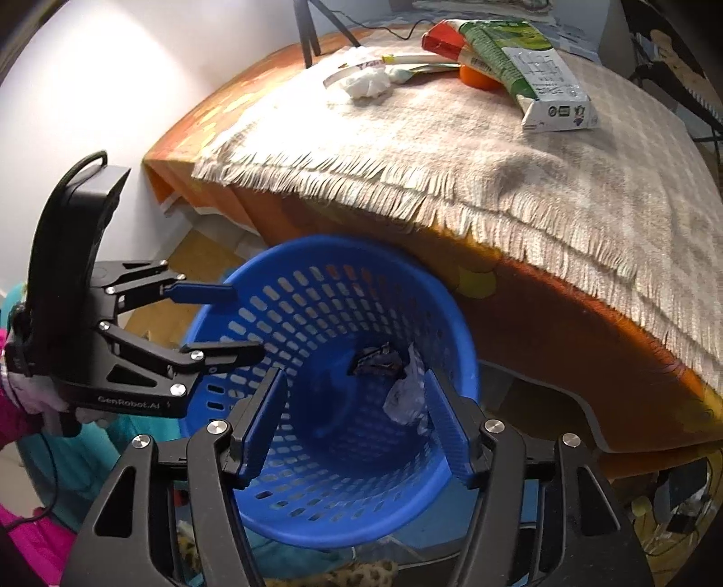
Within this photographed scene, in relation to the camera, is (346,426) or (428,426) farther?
(346,426)

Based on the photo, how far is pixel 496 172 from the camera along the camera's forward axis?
146mm

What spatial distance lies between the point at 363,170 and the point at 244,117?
0.262 m

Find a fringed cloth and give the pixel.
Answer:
[519, 180]

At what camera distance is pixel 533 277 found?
0.413 feet

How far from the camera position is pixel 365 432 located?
38.2cm

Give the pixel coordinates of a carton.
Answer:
(528, 76)

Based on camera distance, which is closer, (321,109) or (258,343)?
(258,343)

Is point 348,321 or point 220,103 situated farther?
point 220,103

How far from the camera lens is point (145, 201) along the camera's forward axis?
2.030 ft

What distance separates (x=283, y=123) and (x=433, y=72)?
180mm

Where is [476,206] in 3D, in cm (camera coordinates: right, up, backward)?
(7.1, 5.6, -14.8)

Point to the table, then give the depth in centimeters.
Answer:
[565, 334], 13.8 centimeters

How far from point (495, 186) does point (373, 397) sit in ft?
1.120

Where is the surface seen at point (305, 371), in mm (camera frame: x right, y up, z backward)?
(-76, -108, -405)

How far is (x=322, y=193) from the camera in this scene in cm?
18.6

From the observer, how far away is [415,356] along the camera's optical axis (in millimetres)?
325

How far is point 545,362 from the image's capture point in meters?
0.184

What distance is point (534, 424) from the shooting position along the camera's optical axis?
32.0cm

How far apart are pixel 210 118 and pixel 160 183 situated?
0.353 m
